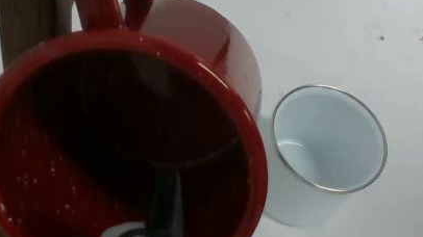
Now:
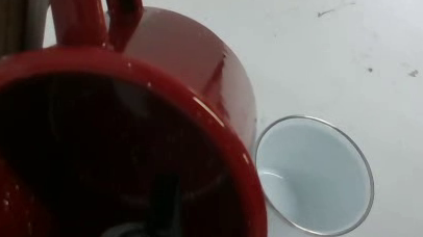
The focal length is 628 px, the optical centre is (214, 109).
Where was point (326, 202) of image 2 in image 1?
[344, 163]
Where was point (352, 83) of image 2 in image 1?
[364, 52]
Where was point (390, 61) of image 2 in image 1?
[400, 28]
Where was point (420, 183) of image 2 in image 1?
out of view
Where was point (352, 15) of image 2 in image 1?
out of view
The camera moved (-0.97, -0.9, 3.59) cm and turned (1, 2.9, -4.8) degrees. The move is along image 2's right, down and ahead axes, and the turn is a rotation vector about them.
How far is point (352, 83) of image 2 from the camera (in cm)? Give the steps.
Same point in image 1: (364, 52)
Lens distortion: small
Without the rotation = (364, 52) rotated by (-1, -2.9, 4.8) degrees = (334, 75)
Shift in x = 334 - 352 = -18 px
Pixels from centre = 334 - 214 = 120 px
Depth = (focal length * move right - pixels from centre * move ahead) / shift = (628 * (-0.97) - 120 * 3.59) / (-18) = (-609.16 - 430.8) / (-18) = -1039.96 / (-18) = 57.8 cm
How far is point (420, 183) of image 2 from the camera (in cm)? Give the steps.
Same point in image 1: out of view, so can't triangulate
Estimated depth ≈ 53.3 cm
